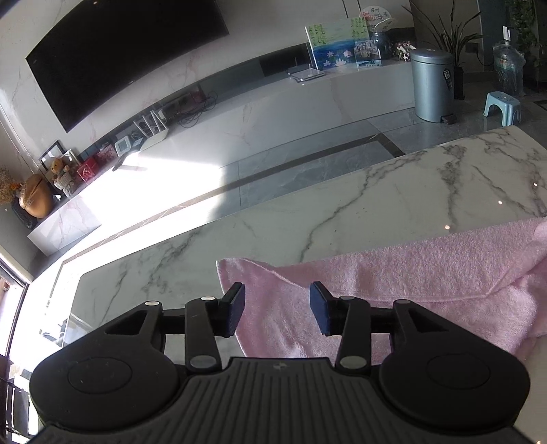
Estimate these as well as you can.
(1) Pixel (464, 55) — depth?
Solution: 48.5 inches.
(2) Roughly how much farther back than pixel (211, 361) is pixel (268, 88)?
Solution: 48.2 inches.
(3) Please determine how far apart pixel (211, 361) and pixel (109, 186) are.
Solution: 65.0 inches.
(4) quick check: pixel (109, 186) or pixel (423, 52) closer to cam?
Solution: Pixel (423, 52).
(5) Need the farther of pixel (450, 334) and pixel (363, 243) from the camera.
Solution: Pixel (363, 243).
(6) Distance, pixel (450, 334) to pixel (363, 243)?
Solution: 10.7 inches.
